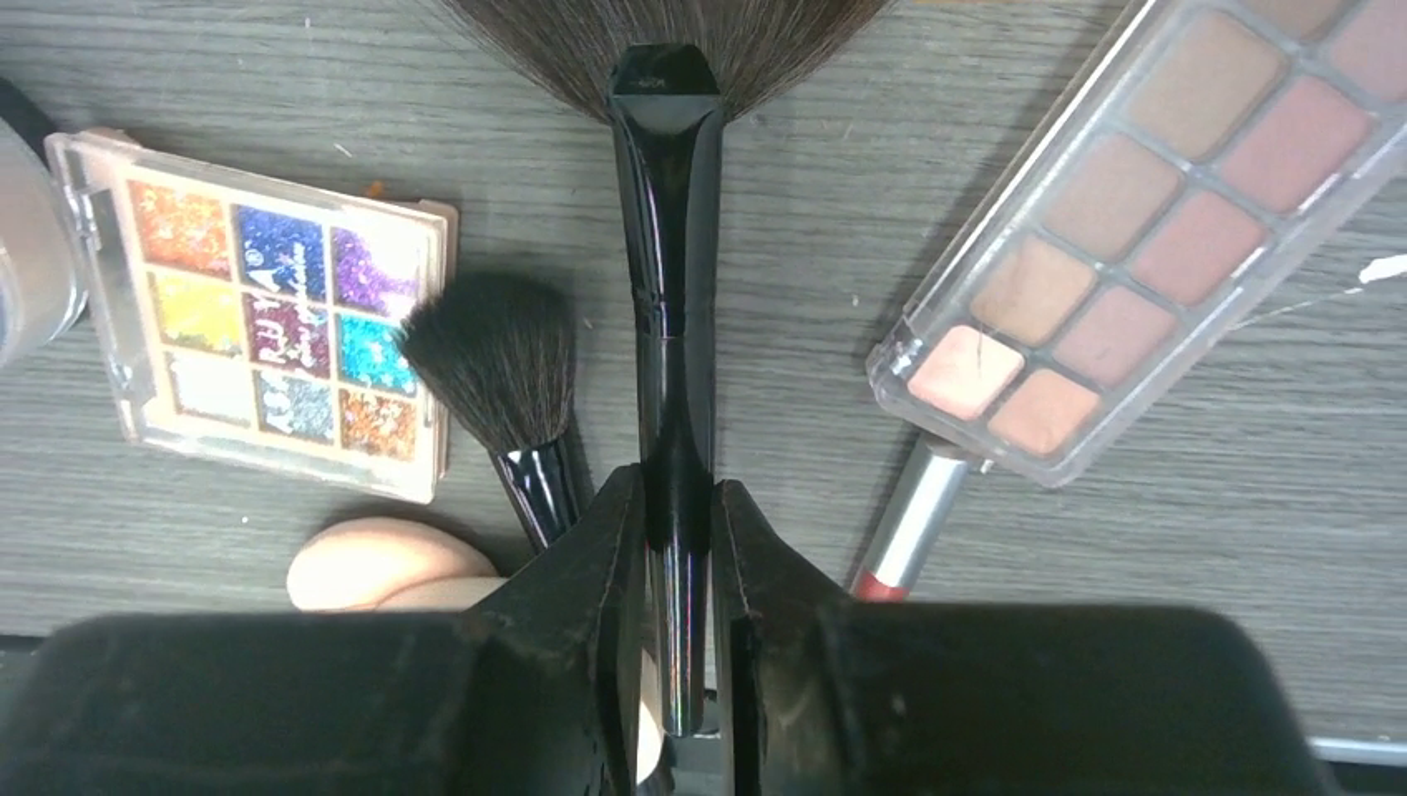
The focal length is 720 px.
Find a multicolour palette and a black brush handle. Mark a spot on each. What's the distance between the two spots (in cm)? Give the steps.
Multicolour palette: at (266, 274), depth ≈ 14.4 cm
Black brush handle: at (540, 476), depth ≈ 16.3 cm
Gap across the image ≈ 6.7 cm
Depth gap = 16.3 - 14.4 = 1.9 cm
Distance = √(gap across the image² + depth gap²) = √(6.7² + 1.9²) = 7.0 cm
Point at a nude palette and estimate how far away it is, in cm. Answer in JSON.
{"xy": [1218, 141], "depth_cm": 12.3}
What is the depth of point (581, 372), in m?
0.161
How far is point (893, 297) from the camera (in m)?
0.148
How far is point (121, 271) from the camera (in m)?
0.142
